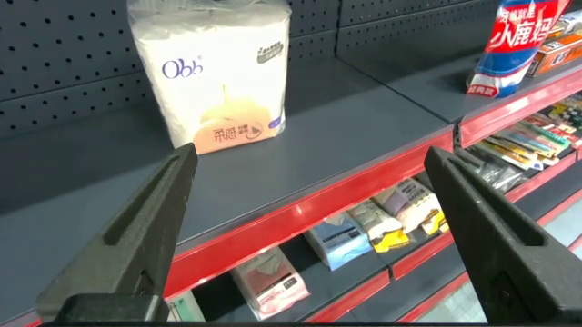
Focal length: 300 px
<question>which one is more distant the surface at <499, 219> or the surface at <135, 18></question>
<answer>the surface at <135, 18></answer>
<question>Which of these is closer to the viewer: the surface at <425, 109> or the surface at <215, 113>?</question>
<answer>the surface at <215, 113></answer>
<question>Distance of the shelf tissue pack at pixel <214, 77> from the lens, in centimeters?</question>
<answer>33.7 cm</answer>
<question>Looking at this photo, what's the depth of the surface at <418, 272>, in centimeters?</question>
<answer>111.7 cm</answer>
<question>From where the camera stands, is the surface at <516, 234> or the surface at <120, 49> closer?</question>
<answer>the surface at <516, 234></answer>
